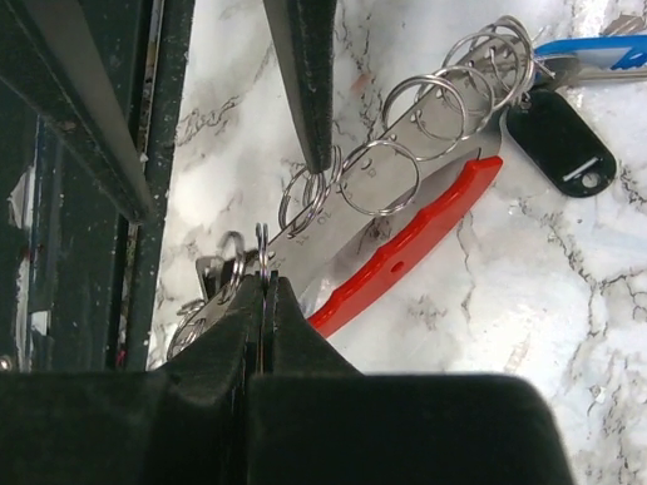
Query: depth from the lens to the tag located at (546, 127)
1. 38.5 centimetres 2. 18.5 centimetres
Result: 2
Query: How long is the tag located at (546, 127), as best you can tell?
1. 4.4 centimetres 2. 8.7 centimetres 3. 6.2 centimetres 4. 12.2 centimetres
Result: 1
